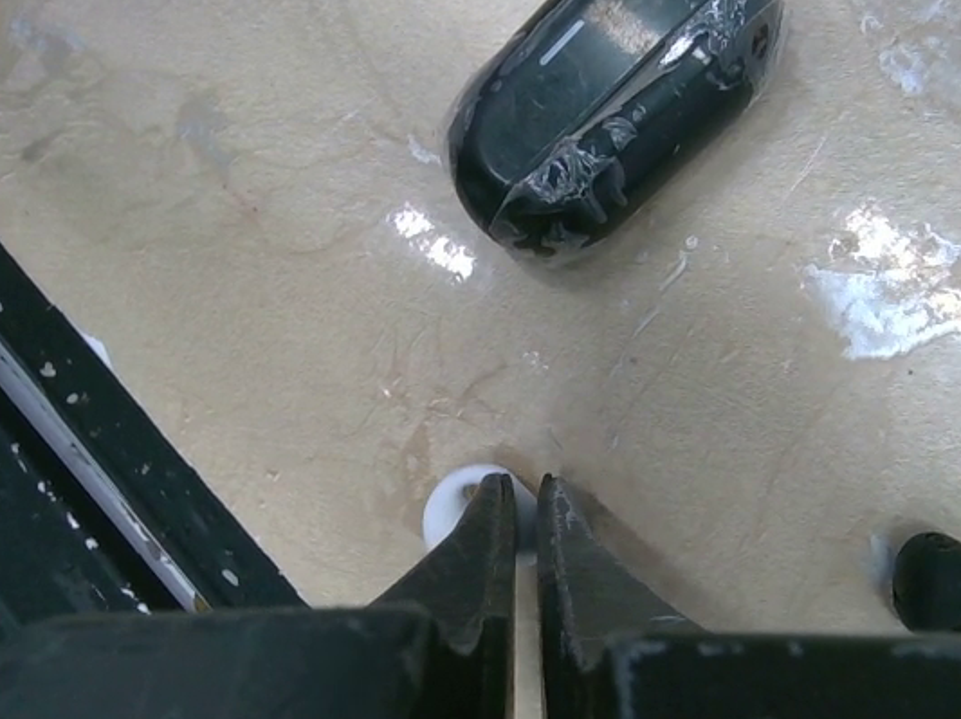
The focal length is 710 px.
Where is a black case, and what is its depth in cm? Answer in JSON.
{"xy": [612, 91], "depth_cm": 11.8}
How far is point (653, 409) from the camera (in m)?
0.146
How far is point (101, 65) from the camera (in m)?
0.185
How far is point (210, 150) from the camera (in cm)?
17.6
